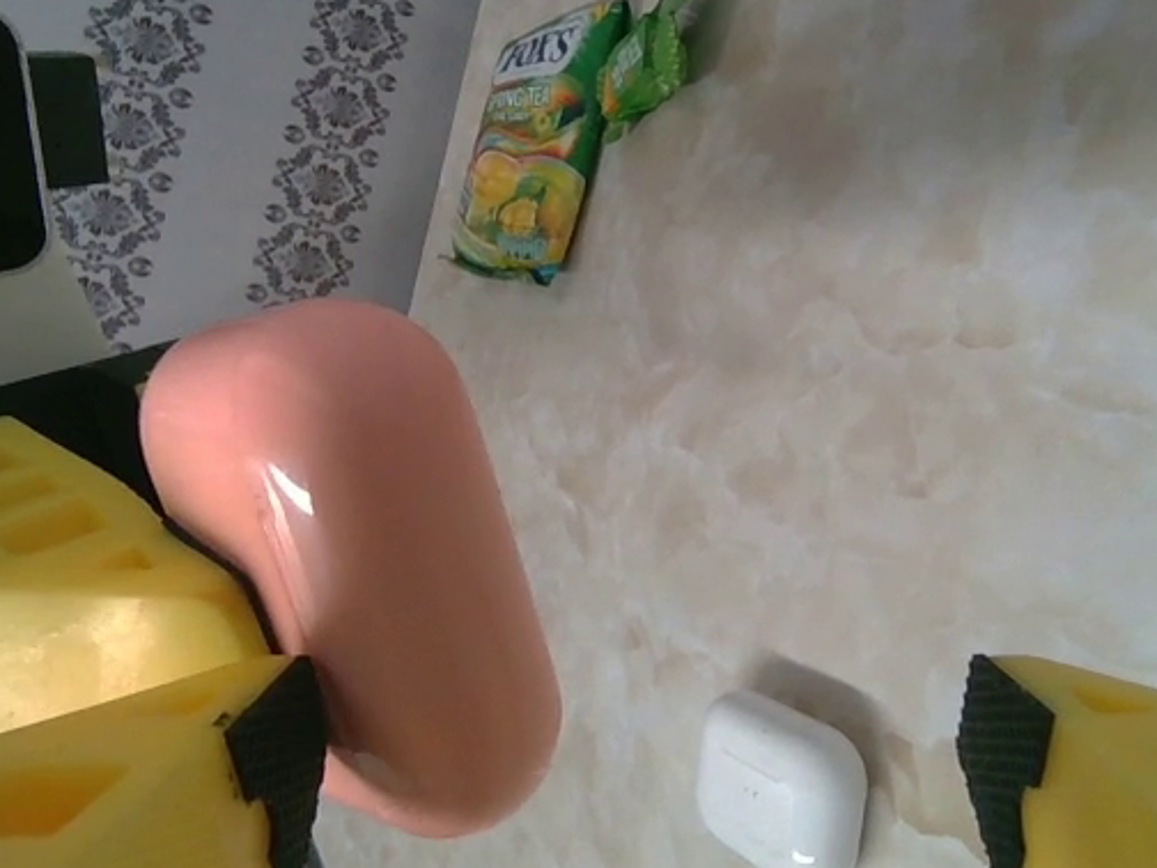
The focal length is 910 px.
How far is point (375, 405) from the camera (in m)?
0.083
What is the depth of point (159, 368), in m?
0.096
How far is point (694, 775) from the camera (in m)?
0.306
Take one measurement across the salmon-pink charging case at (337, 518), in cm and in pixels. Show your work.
Real size ≈ 5.6 cm
Edges: (269, 312), (443, 835)
Size in pixels = sqrt((443 - 269)^2 + (835 - 312)^2) = 551 px
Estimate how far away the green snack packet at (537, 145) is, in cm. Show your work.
Real size ≈ 14.4 cm
Edges: (502, 277), (573, 13)
Size in pixels = sqrt((573 - 502)^2 + (277 - 13)^2) = 273 px
Depth = focal length * real size / size in pixels = 910 * 14.4 / 273 = 48.0 cm
